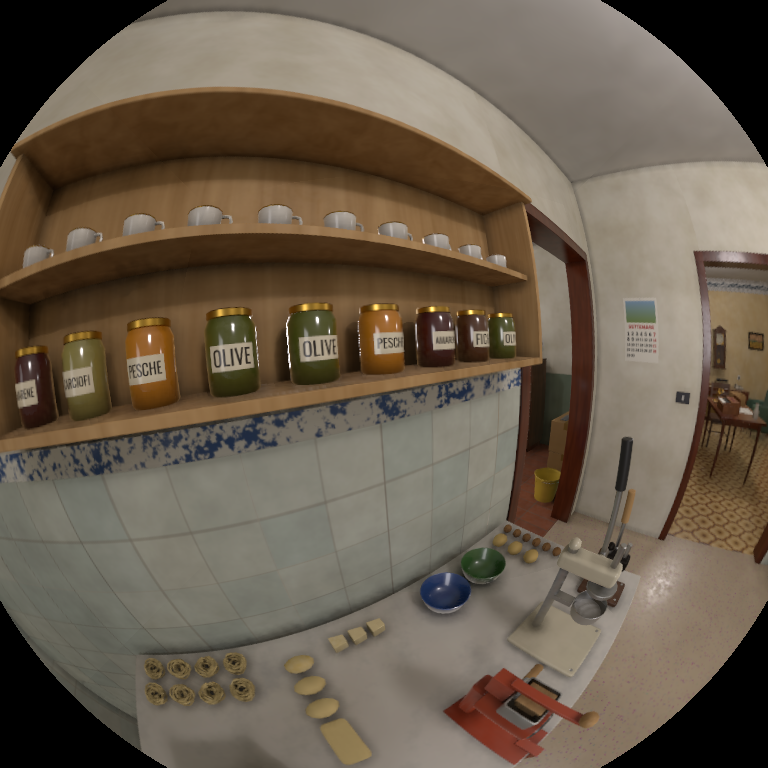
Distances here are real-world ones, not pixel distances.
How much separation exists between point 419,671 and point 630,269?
7.919ft

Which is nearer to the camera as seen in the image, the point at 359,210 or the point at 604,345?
the point at 359,210

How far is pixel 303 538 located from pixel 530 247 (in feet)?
3.062

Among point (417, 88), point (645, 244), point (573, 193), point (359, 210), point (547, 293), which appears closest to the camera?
point (359, 210)

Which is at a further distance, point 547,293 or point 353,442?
point 547,293

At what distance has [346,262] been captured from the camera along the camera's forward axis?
1.548 ft

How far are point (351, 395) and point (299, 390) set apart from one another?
2.76 inches

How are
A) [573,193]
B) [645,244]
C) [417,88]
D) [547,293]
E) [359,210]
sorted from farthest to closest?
[547,293], [573,193], [645,244], [417,88], [359,210]

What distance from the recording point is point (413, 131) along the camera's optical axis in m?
0.336

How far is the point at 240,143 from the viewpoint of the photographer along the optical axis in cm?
29.5

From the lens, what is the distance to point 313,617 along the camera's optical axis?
20.46 inches

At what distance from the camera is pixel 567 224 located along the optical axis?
1189 mm

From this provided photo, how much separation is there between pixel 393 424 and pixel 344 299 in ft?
0.953

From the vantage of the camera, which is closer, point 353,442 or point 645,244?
point 353,442

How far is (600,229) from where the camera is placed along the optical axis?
1303 millimetres

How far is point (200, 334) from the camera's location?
0.362 meters

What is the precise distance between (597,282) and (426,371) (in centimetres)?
199.7

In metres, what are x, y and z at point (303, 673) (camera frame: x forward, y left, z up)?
(0.337, 0.192, -0.690)

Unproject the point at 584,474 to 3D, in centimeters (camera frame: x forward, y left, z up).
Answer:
(172.1, -170.9, -77.1)

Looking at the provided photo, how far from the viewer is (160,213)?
280 millimetres

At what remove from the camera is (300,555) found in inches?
19.47

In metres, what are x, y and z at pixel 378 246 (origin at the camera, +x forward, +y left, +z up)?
(0.398, 0.009, 0.227)

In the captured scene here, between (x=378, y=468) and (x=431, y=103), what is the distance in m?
1.228
